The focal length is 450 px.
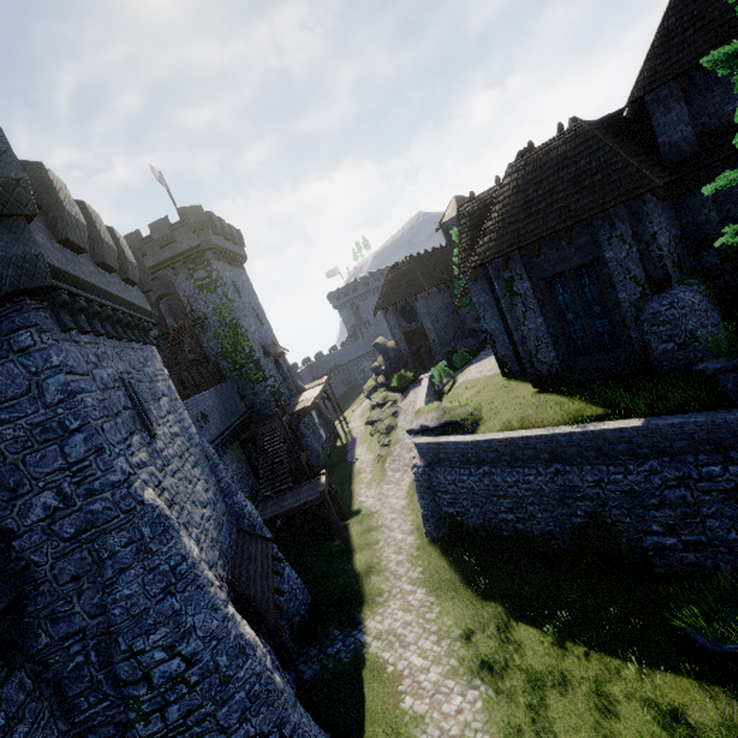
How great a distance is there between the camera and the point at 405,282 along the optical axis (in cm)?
4214

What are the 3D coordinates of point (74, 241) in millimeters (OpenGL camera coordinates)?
(-7225, 3114, -11106)

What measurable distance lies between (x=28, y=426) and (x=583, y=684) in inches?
568

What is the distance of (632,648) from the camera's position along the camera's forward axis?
11695 mm

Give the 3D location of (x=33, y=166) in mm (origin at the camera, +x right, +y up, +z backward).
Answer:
(-7783, 4679, -10573)

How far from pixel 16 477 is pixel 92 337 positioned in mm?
4014

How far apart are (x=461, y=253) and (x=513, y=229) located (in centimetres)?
544

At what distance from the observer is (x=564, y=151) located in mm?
17011

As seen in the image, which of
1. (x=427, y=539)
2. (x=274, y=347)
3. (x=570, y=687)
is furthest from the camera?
(x=274, y=347)

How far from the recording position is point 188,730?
9231mm

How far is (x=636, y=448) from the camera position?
13.2 meters

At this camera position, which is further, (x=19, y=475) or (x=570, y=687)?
(x=570, y=687)

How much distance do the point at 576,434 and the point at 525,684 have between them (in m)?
7.25

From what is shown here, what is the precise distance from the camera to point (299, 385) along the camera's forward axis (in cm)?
4495

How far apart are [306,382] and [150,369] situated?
51.1 metres

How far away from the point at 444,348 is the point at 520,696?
31.3 m

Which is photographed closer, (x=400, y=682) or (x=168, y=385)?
(x=400, y=682)

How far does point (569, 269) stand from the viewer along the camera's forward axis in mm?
17113

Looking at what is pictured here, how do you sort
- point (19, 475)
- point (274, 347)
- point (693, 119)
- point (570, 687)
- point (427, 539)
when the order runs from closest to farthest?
point (19, 475) < point (570, 687) < point (693, 119) < point (427, 539) < point (274, 347)

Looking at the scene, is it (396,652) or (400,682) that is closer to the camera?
(400,682)

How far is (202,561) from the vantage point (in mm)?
11086

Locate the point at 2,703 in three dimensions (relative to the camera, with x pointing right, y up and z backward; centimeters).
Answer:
(-679, -620, -792)

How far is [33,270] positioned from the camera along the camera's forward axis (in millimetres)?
8914
